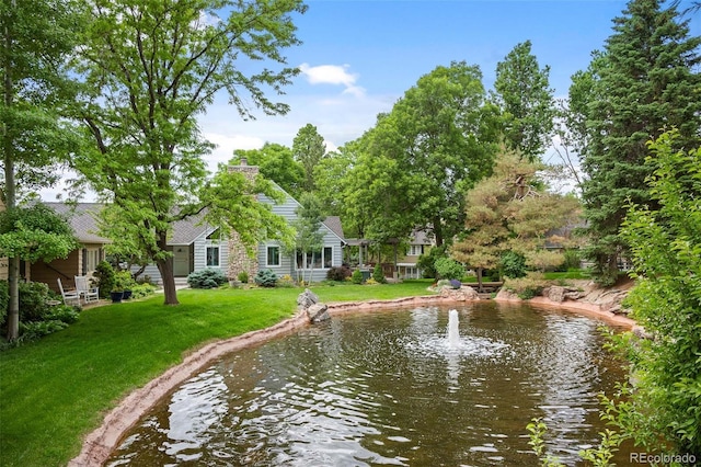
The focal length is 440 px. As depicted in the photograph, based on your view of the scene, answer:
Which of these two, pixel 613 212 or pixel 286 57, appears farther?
pixel 613 212

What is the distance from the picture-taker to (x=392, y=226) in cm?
3038

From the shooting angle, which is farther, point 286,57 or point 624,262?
point 624,262

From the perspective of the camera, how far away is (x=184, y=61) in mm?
15938

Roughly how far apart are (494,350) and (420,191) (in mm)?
18684

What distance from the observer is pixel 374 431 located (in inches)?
277

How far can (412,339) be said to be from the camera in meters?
14.1

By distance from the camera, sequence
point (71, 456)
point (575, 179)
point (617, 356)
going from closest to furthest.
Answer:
point (617, 356) < point (71, 456) < point (575, 179)

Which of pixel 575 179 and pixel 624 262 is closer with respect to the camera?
pixel 624 262

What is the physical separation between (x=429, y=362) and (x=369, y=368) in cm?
163

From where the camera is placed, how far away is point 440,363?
36.3ft

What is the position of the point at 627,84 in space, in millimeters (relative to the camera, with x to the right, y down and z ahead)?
(13520, -7255, 21469)

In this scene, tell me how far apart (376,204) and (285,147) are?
2068 cm

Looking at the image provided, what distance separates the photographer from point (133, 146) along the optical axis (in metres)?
14.4

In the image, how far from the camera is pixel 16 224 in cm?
938

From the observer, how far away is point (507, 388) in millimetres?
9047

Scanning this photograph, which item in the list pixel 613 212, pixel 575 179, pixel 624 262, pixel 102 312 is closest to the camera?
pixel 102 312

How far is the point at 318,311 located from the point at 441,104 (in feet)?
64.7

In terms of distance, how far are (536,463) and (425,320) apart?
468 inches

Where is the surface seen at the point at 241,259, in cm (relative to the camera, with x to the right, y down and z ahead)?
(-711, 168, 2866)

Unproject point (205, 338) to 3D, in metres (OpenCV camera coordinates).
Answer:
(-4.30, 3.10, 13.02)

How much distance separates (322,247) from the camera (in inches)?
1165

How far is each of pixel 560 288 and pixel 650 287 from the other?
21587 millimetres
